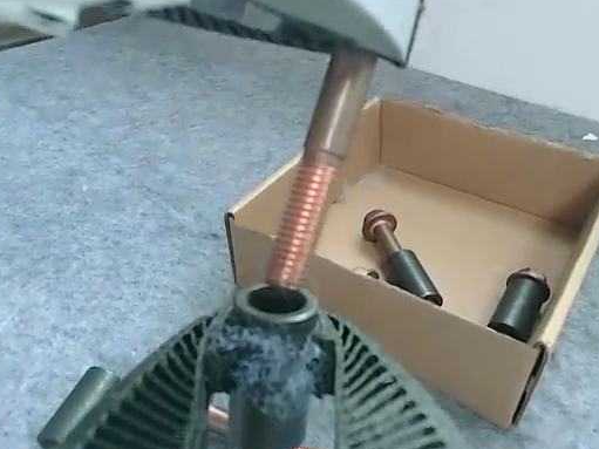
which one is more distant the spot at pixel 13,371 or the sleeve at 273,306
the spot at pixel 13,371
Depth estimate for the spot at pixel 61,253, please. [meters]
about 0.31 m
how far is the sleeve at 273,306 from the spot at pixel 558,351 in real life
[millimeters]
about 190 mm
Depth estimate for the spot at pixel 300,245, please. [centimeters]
about 11 cm
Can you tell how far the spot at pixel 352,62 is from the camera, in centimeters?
about 11 cm
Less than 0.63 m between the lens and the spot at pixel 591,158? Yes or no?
yes
